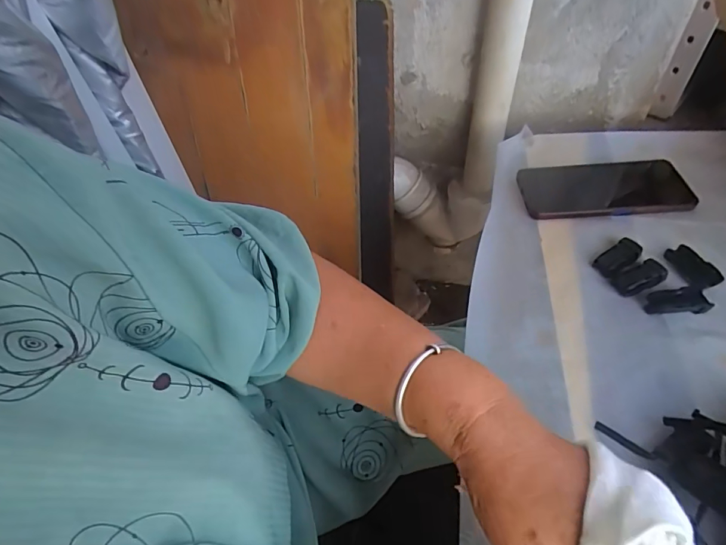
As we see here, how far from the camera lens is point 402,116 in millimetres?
686

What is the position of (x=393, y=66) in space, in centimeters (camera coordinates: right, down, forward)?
(4.2, -28.5, 61.4)

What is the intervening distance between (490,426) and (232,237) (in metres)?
0.18

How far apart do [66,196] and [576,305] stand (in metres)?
0.38

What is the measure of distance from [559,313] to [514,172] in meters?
0.19

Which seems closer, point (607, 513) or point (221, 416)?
point (607, 513)

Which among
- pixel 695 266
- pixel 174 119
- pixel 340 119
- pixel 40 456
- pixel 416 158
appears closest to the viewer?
pixel 40 456

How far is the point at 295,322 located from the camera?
0.29m

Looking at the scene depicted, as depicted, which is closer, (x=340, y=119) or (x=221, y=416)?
(x=221, y=416)

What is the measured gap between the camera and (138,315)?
0.21 metres

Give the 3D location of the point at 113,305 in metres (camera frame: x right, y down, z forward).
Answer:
(-0.114, 0.015, 0.203)

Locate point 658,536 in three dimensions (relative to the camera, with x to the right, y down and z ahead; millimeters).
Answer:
(108, 97, 163)

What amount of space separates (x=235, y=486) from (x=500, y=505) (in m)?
0.13

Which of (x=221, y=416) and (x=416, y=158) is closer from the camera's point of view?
(x=221, y=416)

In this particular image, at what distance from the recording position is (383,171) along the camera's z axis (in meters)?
0.67

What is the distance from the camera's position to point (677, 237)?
1.411ft

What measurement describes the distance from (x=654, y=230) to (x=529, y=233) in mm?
119

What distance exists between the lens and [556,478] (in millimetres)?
195

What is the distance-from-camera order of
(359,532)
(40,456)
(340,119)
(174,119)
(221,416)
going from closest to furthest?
1. (40,456)
2. (221,416)
3. (359,532)
4. (340,119)
5. (174,119)

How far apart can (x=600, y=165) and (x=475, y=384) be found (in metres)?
0.37

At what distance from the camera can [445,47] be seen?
597mm

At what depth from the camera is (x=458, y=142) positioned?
70.5 cm

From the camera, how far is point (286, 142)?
64.1 centimetres
